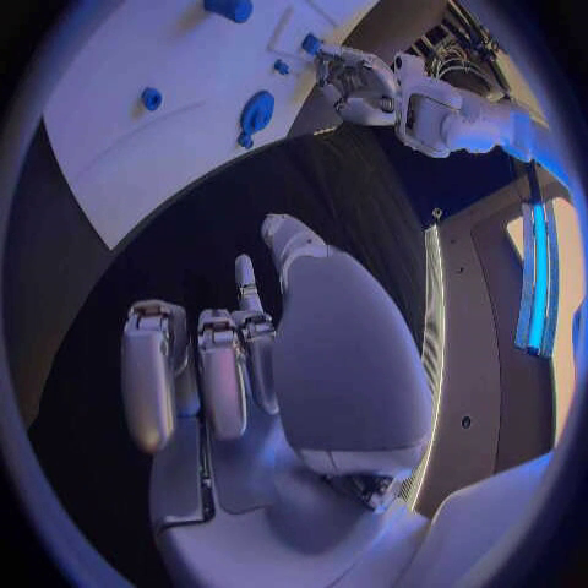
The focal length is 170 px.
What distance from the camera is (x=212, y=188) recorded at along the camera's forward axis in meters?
0.228

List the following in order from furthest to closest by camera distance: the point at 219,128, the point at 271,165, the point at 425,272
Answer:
the point at 425,272, the point at 271,165, the point at 219,128

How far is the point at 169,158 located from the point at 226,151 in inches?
3.93

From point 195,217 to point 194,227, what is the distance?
0.042ft

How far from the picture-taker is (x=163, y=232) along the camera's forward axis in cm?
18.2

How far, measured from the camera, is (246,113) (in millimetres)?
165

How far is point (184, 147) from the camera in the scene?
0.446 feet

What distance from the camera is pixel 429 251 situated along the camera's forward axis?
188.6 centimetres

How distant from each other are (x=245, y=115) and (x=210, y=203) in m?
0.119

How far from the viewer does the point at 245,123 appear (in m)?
0.174

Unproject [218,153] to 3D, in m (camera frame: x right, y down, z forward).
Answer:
(-0.105, -0.165, 0.196)

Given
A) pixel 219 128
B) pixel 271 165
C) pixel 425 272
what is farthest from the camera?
pixel 425 272

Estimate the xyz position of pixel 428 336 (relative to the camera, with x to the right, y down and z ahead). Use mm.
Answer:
(1640, 414, 1521)

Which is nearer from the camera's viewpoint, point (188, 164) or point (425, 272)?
point (188, 164)

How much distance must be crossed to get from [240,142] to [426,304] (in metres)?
2.371

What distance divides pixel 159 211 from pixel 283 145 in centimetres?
30.3

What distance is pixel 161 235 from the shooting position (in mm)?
180

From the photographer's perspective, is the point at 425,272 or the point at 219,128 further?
the point at 425,272

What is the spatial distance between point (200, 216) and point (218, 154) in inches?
3.14

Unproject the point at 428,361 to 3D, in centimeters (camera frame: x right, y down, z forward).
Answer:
(155.6, 62.5, 140.4)

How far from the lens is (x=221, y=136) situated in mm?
172

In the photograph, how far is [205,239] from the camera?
224mm
